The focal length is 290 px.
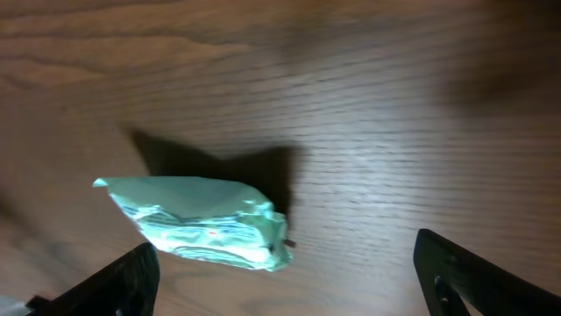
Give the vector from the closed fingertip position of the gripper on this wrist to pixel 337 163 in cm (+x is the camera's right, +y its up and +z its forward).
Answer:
(3.1, 3.1, 5.3)

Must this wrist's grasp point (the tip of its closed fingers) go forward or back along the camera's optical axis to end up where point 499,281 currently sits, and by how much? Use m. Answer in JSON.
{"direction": "back", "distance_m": 0.034}

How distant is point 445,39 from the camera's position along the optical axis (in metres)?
0.103

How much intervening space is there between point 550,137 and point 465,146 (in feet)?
0.090

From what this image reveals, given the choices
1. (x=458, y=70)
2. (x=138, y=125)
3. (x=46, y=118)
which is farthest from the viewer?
(x=46, y=118)

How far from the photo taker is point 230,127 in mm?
161

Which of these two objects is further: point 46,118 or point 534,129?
point 46,118

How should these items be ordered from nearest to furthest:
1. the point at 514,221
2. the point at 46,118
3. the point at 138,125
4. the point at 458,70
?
the point at 458,70 → the point at 514,221 → the point at 138,125 → the point at 46,118

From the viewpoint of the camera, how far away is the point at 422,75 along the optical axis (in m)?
0.112

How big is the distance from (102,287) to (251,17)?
113mm

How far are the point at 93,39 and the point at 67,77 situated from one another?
0.147 ft

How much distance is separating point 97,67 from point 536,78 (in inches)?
8.55

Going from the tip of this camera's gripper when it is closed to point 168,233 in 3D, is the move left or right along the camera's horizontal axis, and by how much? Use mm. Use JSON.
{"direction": "left", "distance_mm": 66}

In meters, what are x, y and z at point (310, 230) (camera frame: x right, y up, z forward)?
(0.021, -0.047, 0.180)

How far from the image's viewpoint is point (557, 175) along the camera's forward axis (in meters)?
0.113

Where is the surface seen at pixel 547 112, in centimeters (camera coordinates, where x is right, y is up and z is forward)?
(9.9, 1.6, 10.3)

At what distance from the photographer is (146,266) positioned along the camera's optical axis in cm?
8.9

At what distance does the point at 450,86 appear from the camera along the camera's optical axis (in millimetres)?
110

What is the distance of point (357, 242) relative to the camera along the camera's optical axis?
0.171m

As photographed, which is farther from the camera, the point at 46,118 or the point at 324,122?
the point at 46,118

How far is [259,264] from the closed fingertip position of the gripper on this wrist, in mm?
87

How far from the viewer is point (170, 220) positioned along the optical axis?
16.4 cm

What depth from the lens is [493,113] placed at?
4.31 inches

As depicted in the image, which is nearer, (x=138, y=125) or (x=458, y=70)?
(x=458, y=70)

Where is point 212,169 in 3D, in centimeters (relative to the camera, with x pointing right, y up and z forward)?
(-4.2, -0.8, 18.4)

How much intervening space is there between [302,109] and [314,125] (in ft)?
0.033

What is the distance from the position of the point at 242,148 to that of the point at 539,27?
0.134 metres
